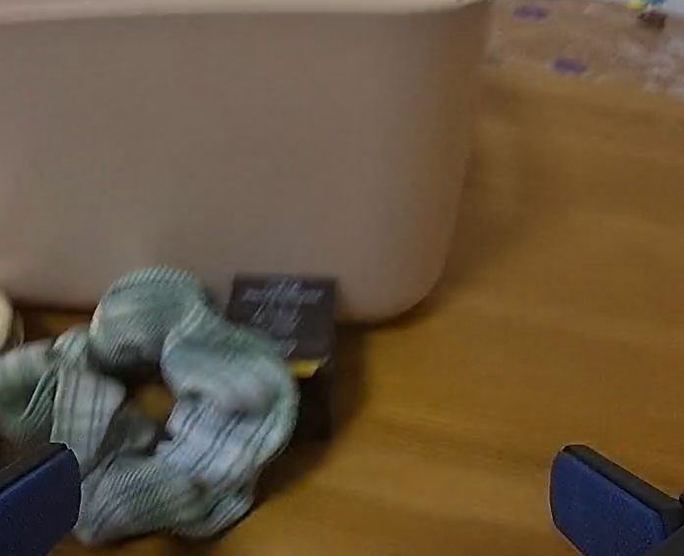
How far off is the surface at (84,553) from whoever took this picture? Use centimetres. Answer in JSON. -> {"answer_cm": 18.4}
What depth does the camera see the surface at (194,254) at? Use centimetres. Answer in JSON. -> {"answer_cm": 22.4}
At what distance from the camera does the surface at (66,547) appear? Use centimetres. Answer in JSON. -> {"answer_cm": 18.5}
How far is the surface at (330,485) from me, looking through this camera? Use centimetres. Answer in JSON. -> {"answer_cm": 20.7}
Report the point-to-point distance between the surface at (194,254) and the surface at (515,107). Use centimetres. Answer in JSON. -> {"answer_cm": 24.3}
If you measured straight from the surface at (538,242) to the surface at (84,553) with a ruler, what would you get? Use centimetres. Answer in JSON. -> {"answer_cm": 21.3}
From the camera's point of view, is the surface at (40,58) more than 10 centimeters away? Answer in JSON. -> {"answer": true}
